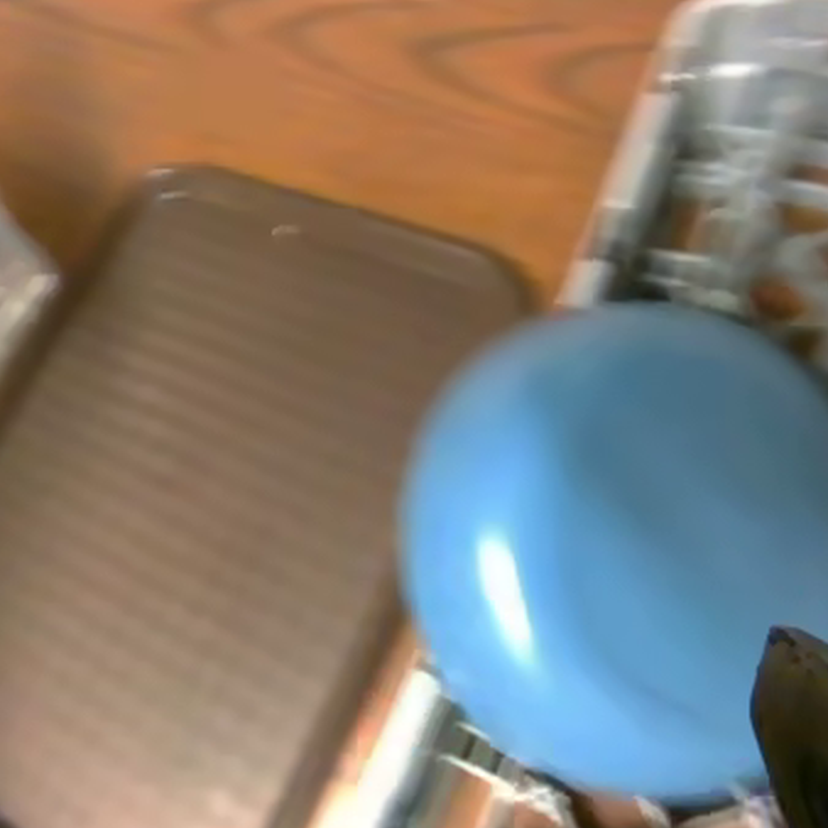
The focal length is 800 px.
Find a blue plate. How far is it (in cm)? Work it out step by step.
Position in the image: (643, 515)
Edge pixels: (484, 731), (785, 354)
Size in pixels = sqrt((785 - 484)^2 + (731 - 354)^2) = 482 px
True size ≈ 18.0 cm
Distance from the camera = focal length * true size / size in pixels = 800 * 18.0 / 482 = 29.9 cm
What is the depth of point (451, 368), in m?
0.451
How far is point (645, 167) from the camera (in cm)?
36.2
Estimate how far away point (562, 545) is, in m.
0.270
